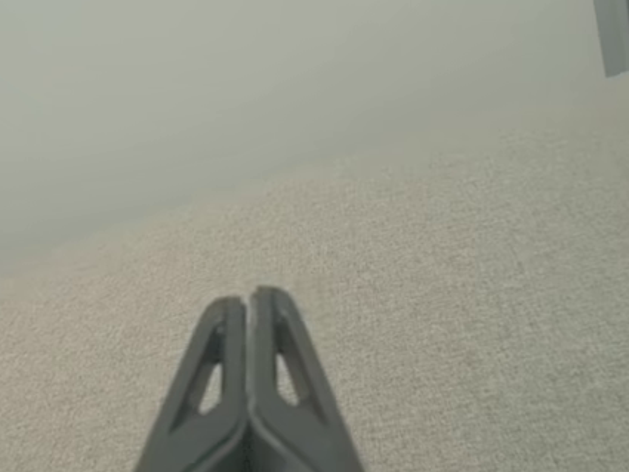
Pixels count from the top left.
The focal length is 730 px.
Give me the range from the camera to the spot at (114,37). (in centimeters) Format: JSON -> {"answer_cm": 79}
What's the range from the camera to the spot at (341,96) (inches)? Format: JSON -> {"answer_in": 32}
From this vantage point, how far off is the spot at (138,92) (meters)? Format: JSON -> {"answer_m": 0.82}
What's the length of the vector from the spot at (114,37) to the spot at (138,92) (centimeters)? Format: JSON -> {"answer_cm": 6}
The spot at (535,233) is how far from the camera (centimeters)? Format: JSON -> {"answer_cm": 36}
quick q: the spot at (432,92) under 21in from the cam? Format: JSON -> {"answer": false}
